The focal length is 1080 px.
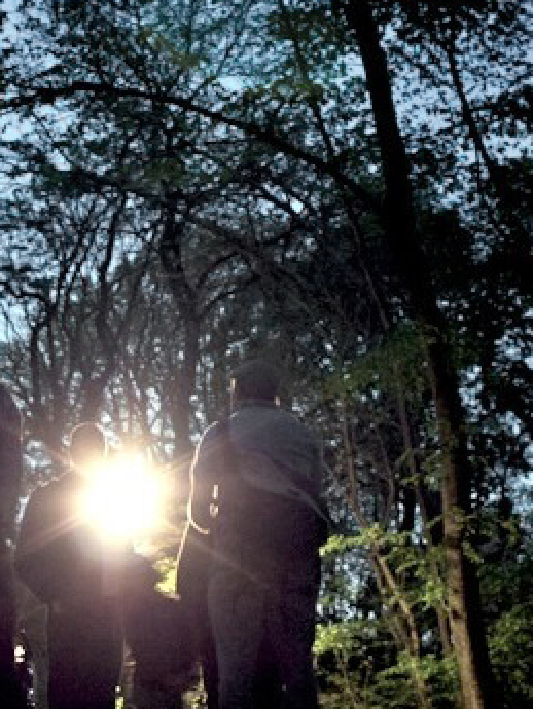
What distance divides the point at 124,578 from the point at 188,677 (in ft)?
3.85

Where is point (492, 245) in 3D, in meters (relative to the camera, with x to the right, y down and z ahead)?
(2.86, -1.39, 13.88)

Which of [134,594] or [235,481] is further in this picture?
[134,594]

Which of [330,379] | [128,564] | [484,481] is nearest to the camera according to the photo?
[128,564]

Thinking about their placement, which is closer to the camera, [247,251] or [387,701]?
[387,701]

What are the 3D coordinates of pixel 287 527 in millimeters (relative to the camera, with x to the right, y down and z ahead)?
(107, 927, 5911)

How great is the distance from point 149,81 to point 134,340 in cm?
1499

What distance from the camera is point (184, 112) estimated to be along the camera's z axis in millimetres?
11476

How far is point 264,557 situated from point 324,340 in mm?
15135

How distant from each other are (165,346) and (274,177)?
1311cm

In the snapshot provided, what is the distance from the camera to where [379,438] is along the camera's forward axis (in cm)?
1929

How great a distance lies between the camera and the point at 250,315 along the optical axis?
92.8 ft

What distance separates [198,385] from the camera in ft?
90.9

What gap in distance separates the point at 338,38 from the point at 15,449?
714 cm

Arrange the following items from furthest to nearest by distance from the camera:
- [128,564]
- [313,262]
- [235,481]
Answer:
[313,262] → [128,564] → [235,481]

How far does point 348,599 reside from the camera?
564 inches

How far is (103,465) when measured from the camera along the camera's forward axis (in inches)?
275

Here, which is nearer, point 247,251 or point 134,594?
point 134,594

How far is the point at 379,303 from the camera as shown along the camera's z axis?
1393 cm

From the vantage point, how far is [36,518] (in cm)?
672

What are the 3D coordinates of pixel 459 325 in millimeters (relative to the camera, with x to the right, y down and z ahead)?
(1729, -264, 9855)

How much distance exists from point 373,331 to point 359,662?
758 cm

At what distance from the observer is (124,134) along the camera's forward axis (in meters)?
17.5
